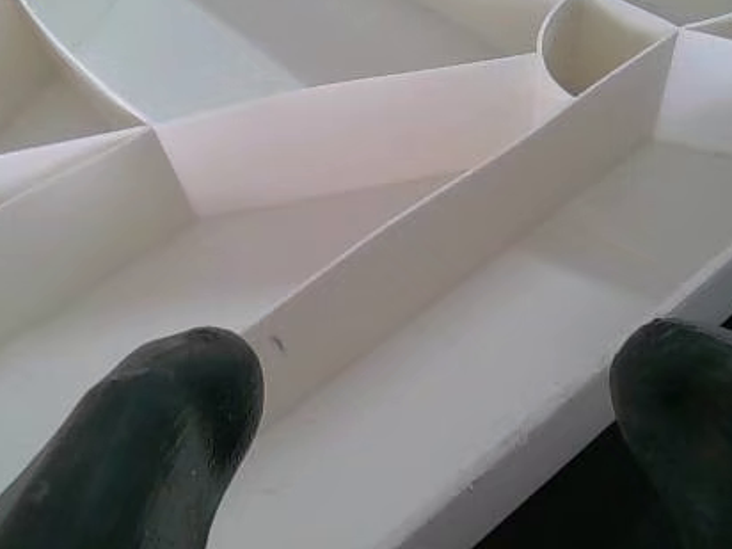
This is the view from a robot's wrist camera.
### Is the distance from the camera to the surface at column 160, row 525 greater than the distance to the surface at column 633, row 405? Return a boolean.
False

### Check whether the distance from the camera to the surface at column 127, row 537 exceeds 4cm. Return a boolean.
True

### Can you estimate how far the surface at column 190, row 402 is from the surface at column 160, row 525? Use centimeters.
1.6cm

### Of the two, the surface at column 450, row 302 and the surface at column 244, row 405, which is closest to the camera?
The surface at column 244, row 405

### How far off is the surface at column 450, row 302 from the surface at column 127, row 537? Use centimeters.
12.8cm

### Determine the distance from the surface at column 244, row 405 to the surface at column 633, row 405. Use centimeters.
5.1cm

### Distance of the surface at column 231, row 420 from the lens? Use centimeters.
8.8cm

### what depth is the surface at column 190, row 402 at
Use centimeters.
7.8cm

